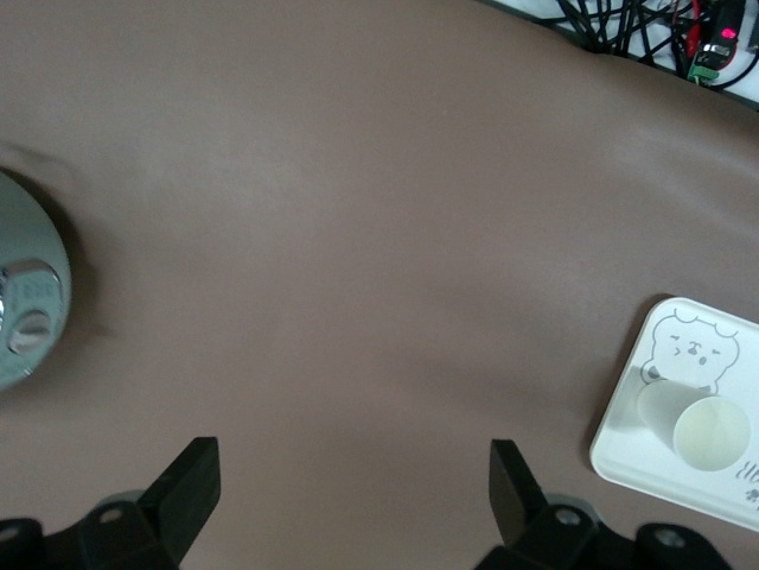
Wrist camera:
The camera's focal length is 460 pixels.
With the gripper as reference, the cup sits to the right.
For the fingertips to be even with the cup, the arm must advance 0.261 meters.
